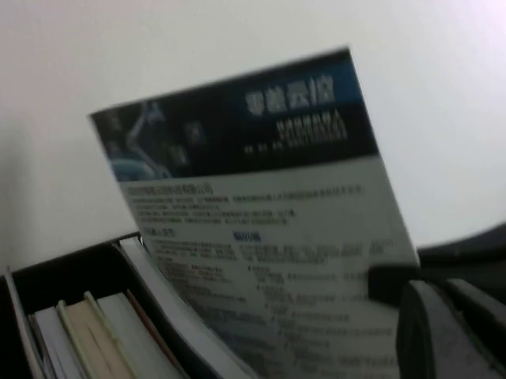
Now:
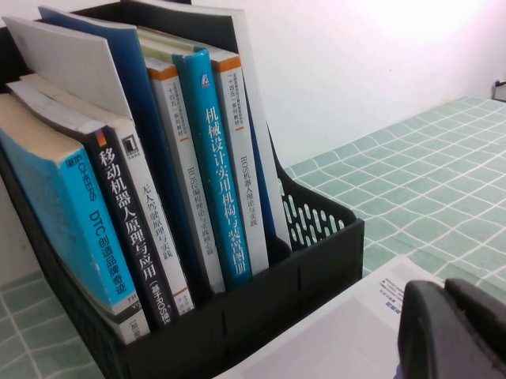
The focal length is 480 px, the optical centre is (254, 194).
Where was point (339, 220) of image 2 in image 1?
out of view
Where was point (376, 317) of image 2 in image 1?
out of view
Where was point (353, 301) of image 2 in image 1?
out of view
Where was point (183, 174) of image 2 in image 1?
out of view
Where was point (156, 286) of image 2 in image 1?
out of view
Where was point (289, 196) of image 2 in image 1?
out of view
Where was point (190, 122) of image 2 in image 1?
out of view
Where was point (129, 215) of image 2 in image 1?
out of view
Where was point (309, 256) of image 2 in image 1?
out of view
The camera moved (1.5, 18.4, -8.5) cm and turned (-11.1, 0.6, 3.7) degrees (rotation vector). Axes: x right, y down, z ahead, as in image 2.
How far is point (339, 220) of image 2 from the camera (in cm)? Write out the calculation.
Match in image 1: out of view, so can't triangulate
Estimated depth ≈ 49.5 cm
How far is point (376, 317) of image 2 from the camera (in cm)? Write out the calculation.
Match in image 1: out of view, so can't triangulate
Estimated depth ≈ 44.8 cm
